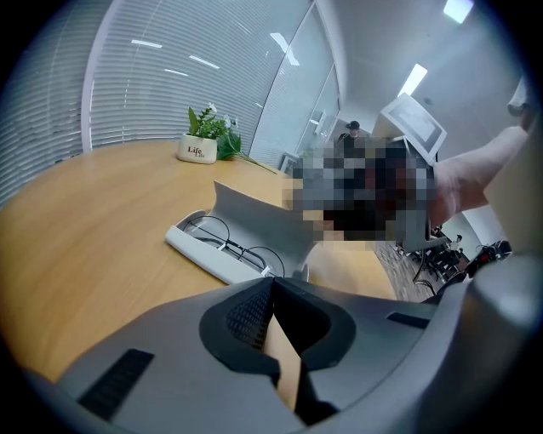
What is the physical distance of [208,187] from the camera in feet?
0.861

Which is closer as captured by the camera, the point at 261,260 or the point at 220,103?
the point at 261,260

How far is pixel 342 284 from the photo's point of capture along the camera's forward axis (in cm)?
17.2

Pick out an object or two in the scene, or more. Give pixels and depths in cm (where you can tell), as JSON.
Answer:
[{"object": "glasses", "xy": [233, 246]}, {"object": "tray", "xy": [203, 249], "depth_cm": 12.6}]

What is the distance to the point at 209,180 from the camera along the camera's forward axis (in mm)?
290

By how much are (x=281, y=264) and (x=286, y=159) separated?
6.297 ft

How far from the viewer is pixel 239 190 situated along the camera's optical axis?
0.299 meters

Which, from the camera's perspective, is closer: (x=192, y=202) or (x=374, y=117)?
(x=192, y=202)

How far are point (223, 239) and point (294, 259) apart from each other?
0.096m

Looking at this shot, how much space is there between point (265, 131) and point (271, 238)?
4.560 ft

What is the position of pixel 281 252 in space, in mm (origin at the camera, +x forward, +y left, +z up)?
(167, -13, -47)

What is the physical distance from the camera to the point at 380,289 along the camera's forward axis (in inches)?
7.27

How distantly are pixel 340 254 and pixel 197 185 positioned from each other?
0.332m

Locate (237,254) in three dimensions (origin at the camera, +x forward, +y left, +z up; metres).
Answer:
(0.149, 0.041, -0.046)

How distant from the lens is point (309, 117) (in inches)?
71.72

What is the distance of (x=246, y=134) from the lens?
1.007 m

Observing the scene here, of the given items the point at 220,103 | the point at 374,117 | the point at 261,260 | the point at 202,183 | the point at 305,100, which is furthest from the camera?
the point at 374,117

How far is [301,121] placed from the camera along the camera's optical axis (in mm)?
1696
